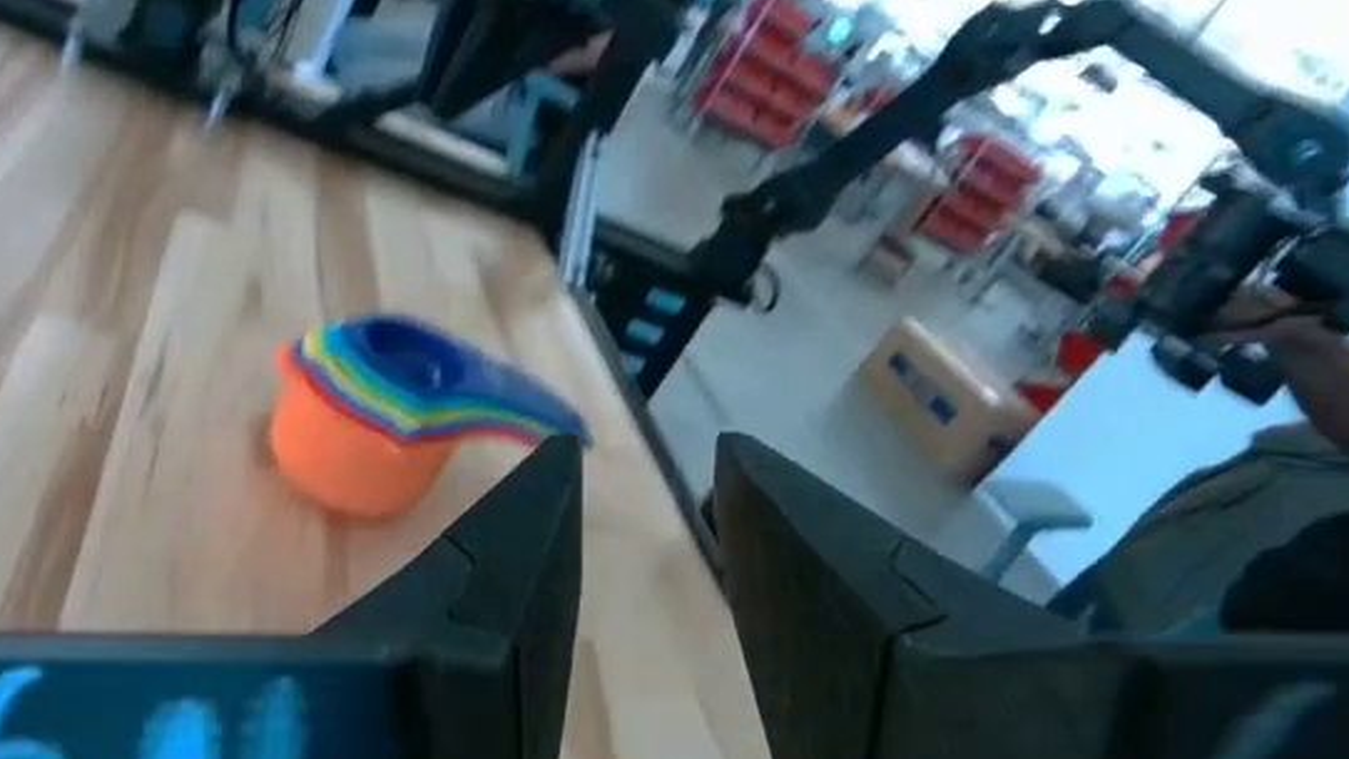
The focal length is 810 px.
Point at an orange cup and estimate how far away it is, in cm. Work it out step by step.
Position in the image: (367, 474)
Edge pixels: (275, 409), (424, 494)
Apparent size = √((424 − 275)² + (494 − 409)²) = 172 px
Actual size ≈ 7.6 cm
Distance = focal length × actual size ÷ apparent size = 810 × 7.6 ÷ 172 = 35.8 cm
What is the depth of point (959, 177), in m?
4.813
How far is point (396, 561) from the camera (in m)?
0.355
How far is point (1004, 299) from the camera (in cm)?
480.4
